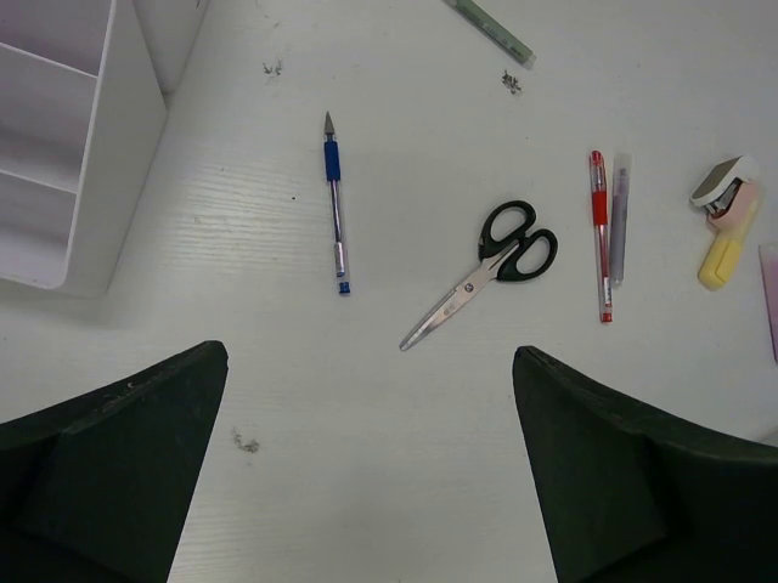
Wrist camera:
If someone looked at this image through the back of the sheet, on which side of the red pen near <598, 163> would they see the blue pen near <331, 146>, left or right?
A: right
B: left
A: right

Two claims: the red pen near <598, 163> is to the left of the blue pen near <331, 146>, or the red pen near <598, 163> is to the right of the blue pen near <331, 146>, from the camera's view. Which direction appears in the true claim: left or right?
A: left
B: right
B: right

